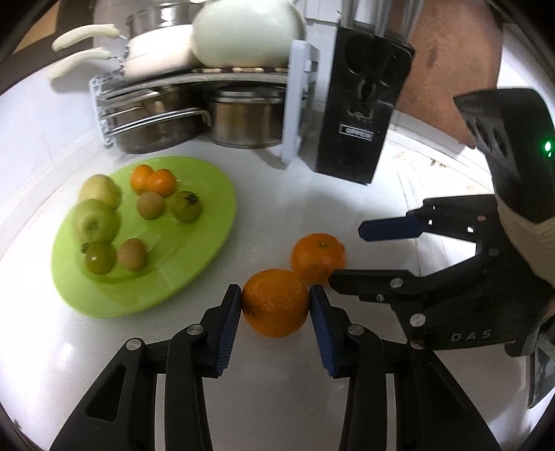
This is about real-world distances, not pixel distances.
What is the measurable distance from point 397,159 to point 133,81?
1.650 ft

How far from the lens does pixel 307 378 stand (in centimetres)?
11.6

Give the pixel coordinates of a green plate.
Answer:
(180,264)

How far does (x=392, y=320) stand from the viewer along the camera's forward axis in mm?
145

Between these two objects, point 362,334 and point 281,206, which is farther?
point 281,206

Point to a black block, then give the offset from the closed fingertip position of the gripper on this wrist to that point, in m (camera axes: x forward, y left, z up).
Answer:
(361, 115), offset (0.083, -0.104, 0.180)

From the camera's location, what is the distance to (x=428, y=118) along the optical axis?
28.0 centimetres

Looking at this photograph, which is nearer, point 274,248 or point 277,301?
point 277,301

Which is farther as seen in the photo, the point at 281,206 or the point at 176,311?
the point at 281,206

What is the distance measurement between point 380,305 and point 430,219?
80 mm

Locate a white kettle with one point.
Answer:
(243, 35)

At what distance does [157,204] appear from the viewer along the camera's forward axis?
18.6 centimetres

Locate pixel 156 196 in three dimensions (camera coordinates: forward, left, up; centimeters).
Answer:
(18.7, 11.9, 3.9)

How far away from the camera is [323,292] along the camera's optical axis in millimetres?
109

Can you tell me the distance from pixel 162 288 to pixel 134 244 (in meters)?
0.047

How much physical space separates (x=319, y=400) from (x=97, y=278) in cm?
20.0

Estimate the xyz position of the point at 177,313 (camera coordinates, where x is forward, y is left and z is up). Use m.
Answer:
(0.139, 0.073, -0.058)

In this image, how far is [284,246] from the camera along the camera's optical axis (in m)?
0.190

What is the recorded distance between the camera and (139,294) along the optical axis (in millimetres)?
128

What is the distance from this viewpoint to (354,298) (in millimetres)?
158
